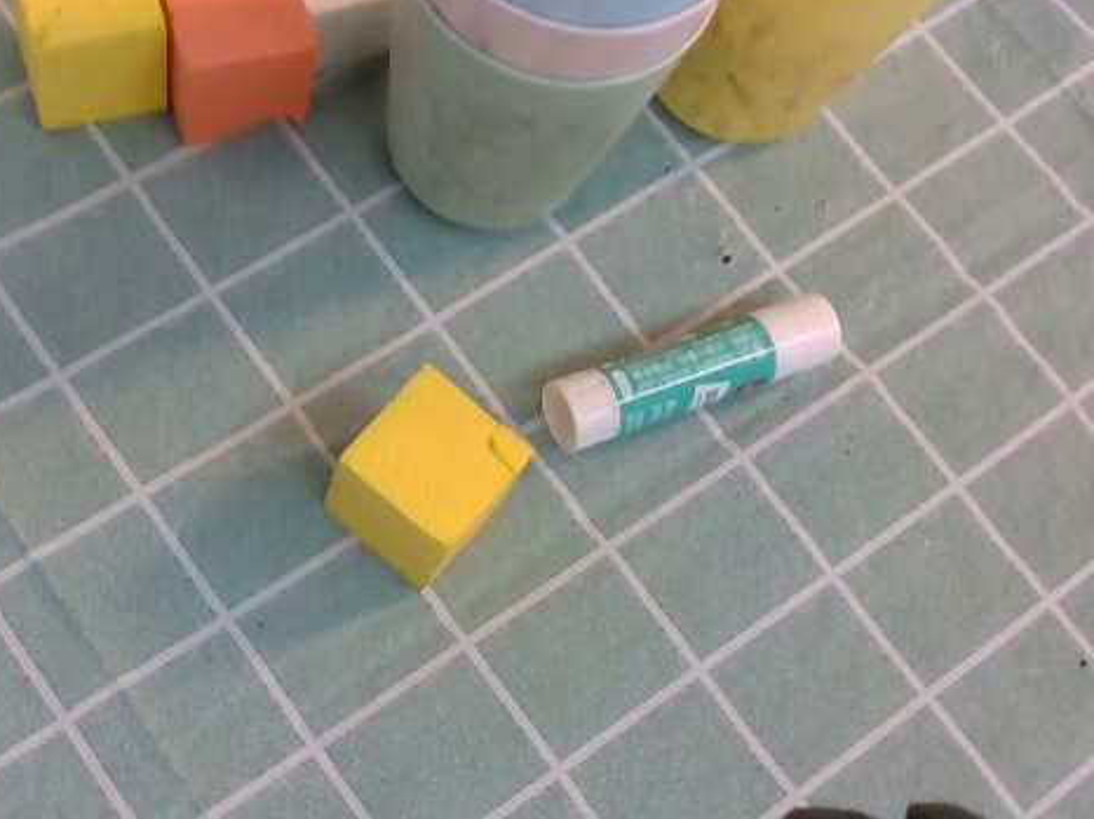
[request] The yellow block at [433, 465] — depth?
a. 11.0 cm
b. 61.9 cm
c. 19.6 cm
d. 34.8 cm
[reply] d. 34.8 cm
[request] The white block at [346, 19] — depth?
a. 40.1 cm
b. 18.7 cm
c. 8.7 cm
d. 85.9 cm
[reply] a. 40.1 cm
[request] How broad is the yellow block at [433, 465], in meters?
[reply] 0.036 m
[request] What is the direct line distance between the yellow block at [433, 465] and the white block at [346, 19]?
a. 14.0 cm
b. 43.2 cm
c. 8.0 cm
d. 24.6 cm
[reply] a. 14.0 cm
